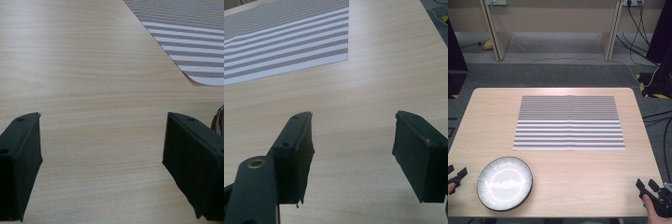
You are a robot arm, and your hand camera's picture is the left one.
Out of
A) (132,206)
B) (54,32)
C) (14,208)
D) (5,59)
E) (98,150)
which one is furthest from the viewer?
(54,32)

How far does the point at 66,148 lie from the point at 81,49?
13.9 cm

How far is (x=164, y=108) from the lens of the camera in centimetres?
22.8

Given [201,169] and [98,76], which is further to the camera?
[98,76]

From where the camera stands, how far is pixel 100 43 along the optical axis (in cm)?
28.4

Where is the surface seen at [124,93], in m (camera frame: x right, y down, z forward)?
(0.011, -0.018, 0.226)

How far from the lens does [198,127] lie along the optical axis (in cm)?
9.1

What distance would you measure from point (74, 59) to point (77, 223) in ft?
0.547

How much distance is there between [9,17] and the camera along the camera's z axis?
27.0 cm

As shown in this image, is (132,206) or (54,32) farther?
(54,32)

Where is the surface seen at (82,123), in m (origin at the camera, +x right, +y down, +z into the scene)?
(-0.024, 0.009, 0.184)

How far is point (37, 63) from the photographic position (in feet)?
0.728

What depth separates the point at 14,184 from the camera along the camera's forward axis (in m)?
0.066

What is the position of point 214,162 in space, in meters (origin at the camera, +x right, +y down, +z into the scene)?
(0.031, 0.015, 0.074)

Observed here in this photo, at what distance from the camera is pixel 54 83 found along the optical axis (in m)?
0.208

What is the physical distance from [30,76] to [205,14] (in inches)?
16.04

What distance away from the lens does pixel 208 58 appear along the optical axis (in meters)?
0.335

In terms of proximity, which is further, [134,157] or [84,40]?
[84,40]

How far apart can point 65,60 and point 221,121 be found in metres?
0.154

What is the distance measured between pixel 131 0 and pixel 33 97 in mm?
321

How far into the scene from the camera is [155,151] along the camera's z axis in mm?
185

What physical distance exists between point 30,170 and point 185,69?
253 millimetres

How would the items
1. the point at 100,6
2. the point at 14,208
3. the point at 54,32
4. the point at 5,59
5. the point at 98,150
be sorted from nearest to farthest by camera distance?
1. the point at 14,208
2. the point at 98,150
3. the point at 5,59
4. the point at 54,32
5. the point at 100,6
